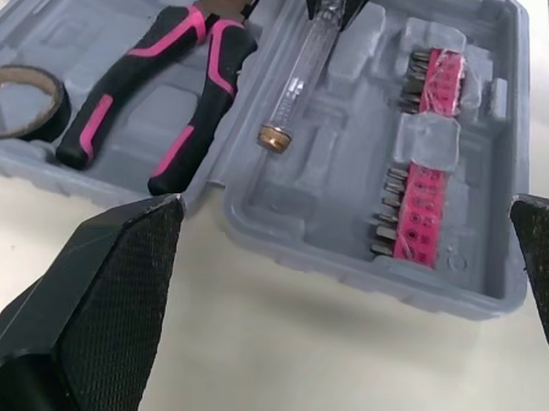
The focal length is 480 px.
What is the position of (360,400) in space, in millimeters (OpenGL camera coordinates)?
(29, -66, -164)

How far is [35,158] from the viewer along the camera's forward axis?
18.4 centimetres

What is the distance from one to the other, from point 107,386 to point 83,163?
13.8 centimetres

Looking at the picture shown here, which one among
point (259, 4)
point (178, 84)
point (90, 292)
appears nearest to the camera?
point (90, 292)

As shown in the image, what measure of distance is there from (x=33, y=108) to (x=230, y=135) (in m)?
0.084

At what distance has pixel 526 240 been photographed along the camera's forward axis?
0.313ft

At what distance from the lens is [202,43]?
23.5cm

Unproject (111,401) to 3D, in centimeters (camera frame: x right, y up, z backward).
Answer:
(-2.3, -2.8, -7.1)

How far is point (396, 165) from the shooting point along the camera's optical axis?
0.675 ft

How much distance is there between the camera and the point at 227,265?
0.183 meters

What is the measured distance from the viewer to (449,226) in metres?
0.201

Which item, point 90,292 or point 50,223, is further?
point 50,223

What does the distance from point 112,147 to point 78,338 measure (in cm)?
14.9

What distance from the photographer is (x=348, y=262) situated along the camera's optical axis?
171 millimetres

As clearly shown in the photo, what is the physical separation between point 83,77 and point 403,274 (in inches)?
6.24

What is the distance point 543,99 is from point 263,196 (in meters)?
0.173

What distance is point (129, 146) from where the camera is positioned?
0.656ft

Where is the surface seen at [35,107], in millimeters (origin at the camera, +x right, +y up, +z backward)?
(-100, 41, -204)

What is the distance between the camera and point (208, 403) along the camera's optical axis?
16.0cm

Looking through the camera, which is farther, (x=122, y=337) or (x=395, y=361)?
(x=395, y=361)

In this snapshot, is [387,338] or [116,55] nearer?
[387,338]

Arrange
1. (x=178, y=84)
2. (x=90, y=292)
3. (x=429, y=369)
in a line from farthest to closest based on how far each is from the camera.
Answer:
(x=178, y=84) → (x=429, y=369) → (x=90, y=292)

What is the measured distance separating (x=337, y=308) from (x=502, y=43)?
0.183 m
